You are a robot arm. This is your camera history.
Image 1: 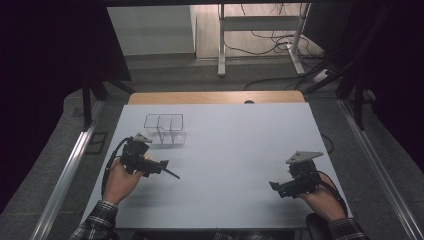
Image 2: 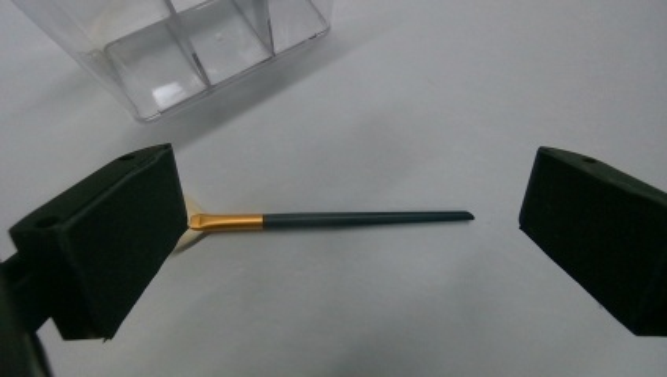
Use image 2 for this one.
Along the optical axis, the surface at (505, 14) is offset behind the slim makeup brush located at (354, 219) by 1.8 inches.
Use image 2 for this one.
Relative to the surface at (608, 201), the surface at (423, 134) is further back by 5.0 inches.
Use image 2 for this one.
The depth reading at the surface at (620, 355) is 6.6 inches.
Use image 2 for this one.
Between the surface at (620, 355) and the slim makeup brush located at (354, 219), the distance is 5.8 inches.
